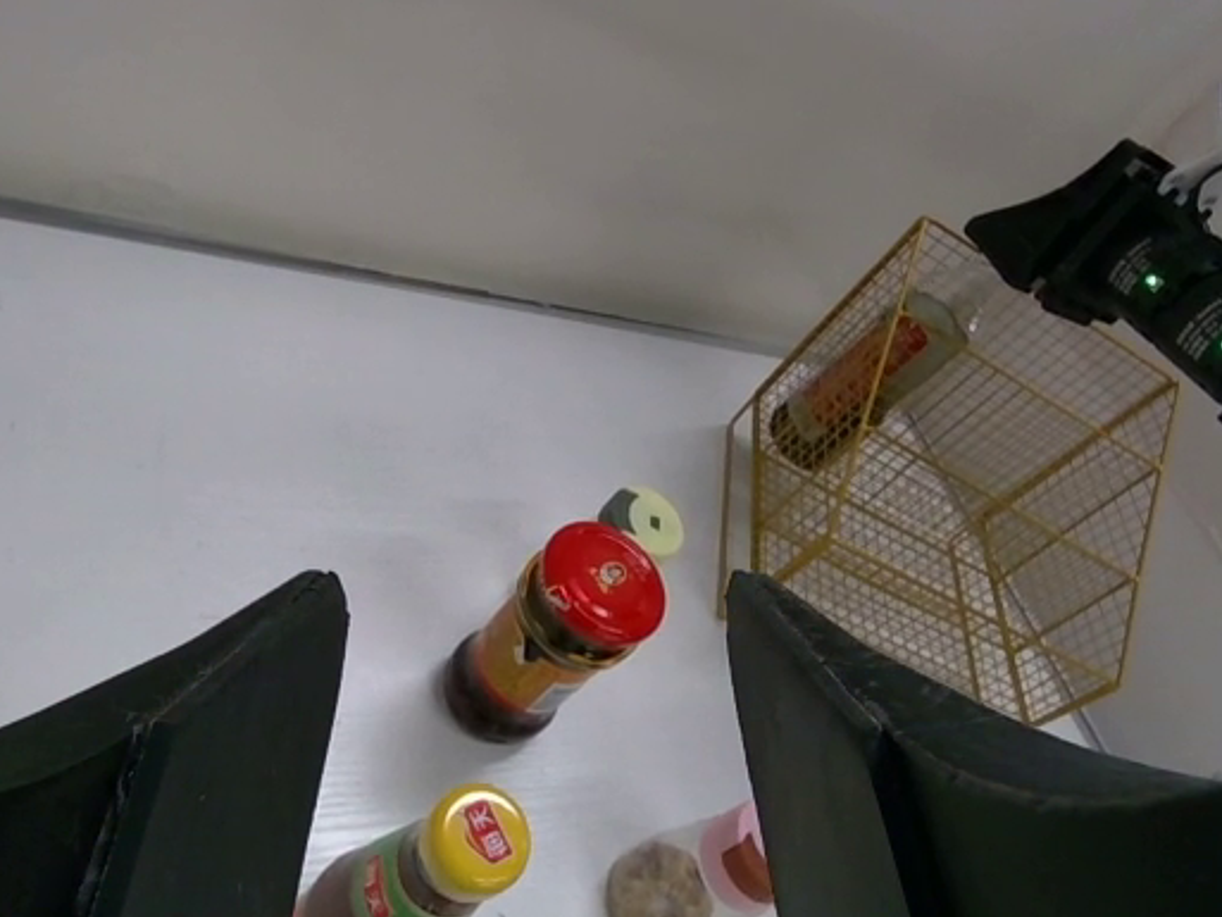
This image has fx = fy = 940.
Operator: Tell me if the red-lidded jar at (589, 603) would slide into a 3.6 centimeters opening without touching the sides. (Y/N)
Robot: N
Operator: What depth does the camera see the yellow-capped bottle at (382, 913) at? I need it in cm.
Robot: 29.8 centimeters
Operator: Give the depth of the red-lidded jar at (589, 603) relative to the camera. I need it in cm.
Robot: 42.3 centimeters
